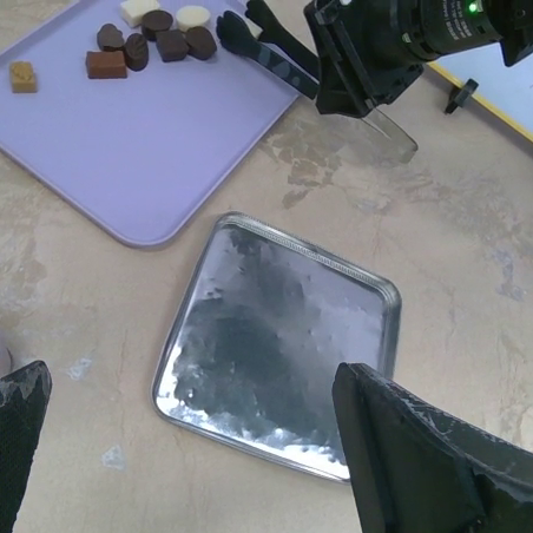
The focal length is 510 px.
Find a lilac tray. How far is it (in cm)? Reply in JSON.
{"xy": [132, 144], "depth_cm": 45.2}
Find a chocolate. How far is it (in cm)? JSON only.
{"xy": [202, 44], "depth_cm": 50.0}
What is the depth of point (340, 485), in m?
0.40
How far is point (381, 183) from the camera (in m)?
0.52
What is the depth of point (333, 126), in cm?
52.9
